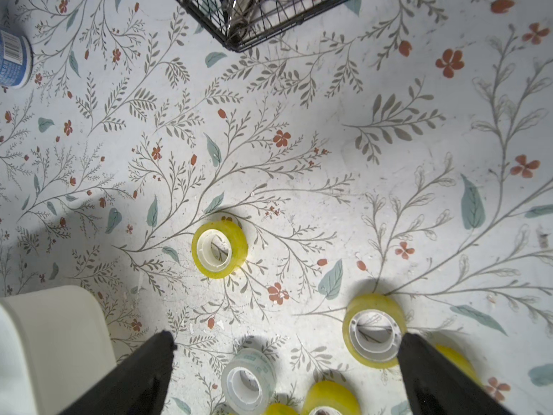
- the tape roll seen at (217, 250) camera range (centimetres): 23
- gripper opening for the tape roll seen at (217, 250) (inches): 2
